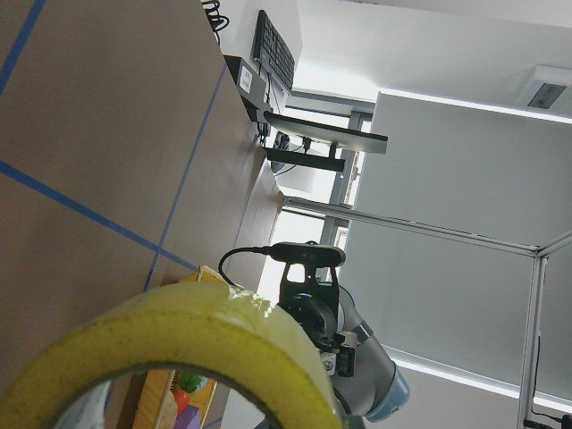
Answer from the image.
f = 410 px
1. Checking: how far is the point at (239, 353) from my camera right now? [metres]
Roughly 0.108 metres.
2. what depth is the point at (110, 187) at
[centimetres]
Roughly 57.0 centimetres.
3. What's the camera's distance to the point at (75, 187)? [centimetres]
Roughly 50.5 centimetres.
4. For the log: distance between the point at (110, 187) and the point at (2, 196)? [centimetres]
Roughly 16.8 centimetres.
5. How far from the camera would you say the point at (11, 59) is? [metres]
Roughly 0.386 metres.
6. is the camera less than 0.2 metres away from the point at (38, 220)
Nope.
